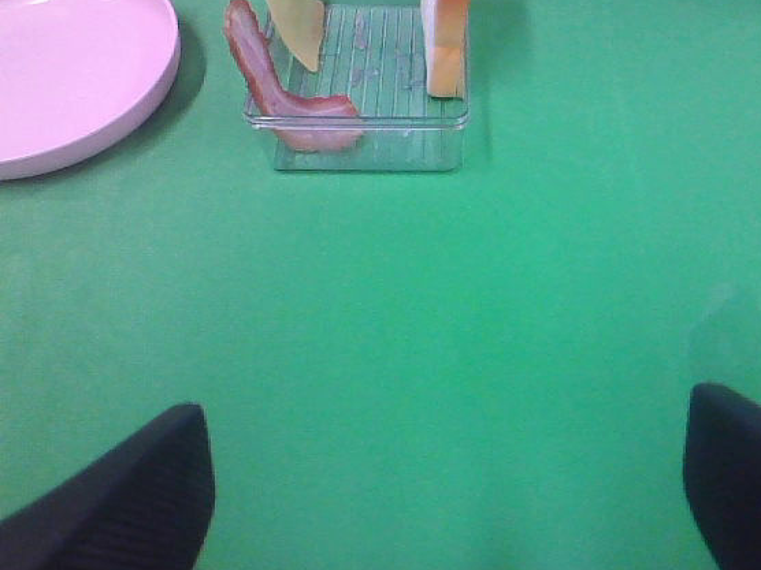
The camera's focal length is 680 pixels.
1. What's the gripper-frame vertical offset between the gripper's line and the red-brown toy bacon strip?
Up: 2.0 in.
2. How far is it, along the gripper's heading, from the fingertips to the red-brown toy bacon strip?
About 12.7 in.
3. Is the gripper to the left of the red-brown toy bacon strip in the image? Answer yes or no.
No.
